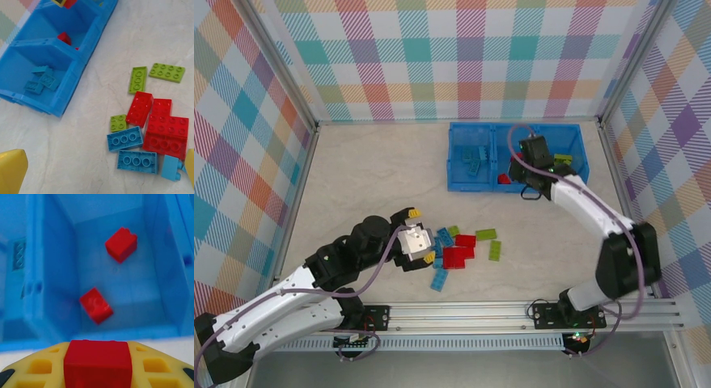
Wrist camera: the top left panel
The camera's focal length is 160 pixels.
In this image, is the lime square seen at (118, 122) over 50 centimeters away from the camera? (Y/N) N
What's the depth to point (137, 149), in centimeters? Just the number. 27.4
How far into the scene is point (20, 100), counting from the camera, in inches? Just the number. 13.1
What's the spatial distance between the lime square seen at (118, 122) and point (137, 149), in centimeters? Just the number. 6.0
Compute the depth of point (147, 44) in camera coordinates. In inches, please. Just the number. 15.0
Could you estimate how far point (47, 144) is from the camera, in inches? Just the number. 15.2
